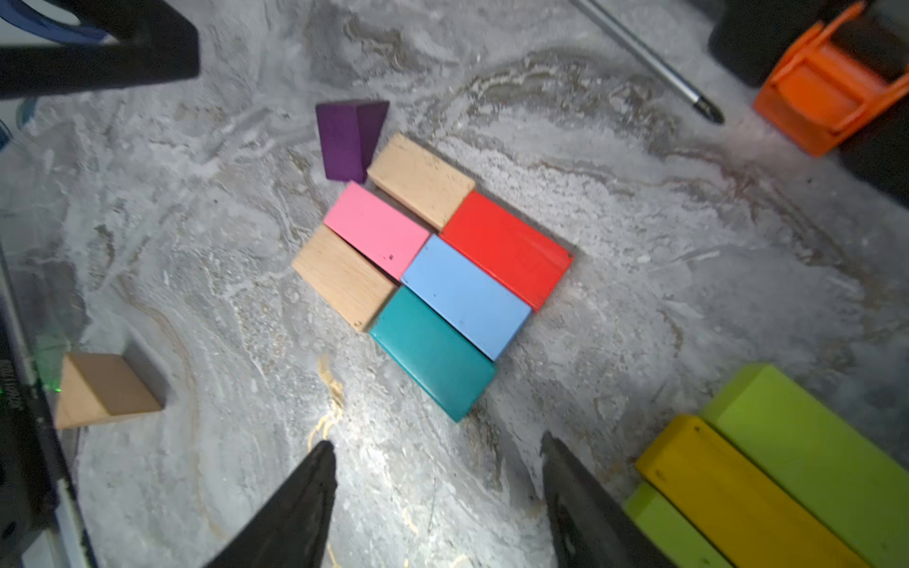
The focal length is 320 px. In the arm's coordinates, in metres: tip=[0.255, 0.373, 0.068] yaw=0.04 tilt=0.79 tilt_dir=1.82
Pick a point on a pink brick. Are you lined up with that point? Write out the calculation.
Pink brick: at (377, 229)
Where the gripper would land if it went straight down: (468, 432)
Gap right in the picture ≈ -0.045 m
Gap up in the picture ≈ 0.094 m
Picture right, in the arm's axes = (cos(yaw), sin(yaw)) = (cos(0.04), sin(0.04)) = (0.999, 0.040)
Picture up, in the arm's axes = (-sin(yaw), cos(yaw)) = (-0.040, 0.999)
Move = gap right * picture right + gap up * picture up = -0.045 * (0.999, 0.040) + 0.094 * (-0.040, 0.999) = (-0.049, 0.092) m
Goal = tip + move = (0.255, 0.373) + (-0.049, 0.092) = (0.206, 0.465) m
Length of the move = sqrt((-0.049)^2 + 0.092^2) = 0.104 m
Lined up (within 0.02 m)? 0.104 >= 0.02, so no
